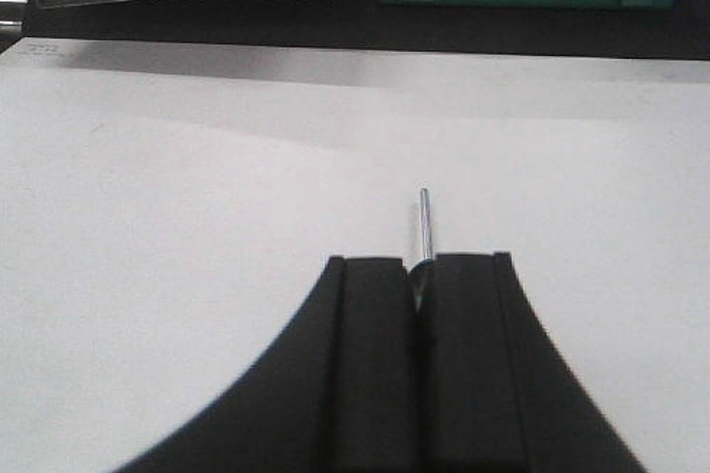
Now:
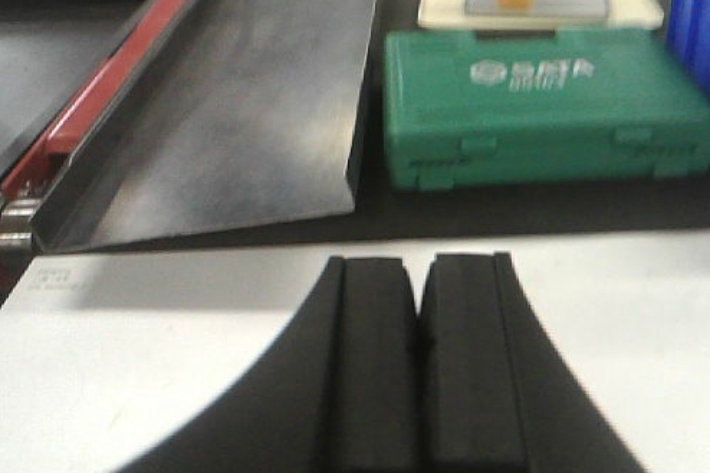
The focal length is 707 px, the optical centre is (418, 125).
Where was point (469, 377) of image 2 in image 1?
on the gripper
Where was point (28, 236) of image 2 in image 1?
[19, 22]
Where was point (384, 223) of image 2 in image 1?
[366, 29]
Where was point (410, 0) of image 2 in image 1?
out of view
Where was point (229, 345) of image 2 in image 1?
[213, 96]
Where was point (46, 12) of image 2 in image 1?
out of view
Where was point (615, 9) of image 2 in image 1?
out of view
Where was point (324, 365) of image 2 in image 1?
on the gripper
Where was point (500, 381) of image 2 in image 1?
on the gripper
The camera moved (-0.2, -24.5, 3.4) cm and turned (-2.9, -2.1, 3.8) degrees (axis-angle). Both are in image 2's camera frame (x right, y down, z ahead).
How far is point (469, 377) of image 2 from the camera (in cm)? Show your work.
In image 1: it moves with the camera, so can't triangulate
Estimated depth ~ 8.5 cm
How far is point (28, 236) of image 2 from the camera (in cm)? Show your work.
In image 1: (19, 22)
Lens distortion: small
Corrected for the turn = (19, 22) rotated by (2.9, 2.1, -3.8) degrees = (43, 13)
Shift in y = 13 - 236 = -223 px
Pixels from centre = 13 - 125 = -112 px
Depth = (focal length * move down - pixels from centre * move ahead) / shift = (707 * (-24.5) - (-112) * 3.4) / (-223) = (-17321.5 - (-380.8)) / (-223) = -16940.7 / (-223) = 76.0 cm
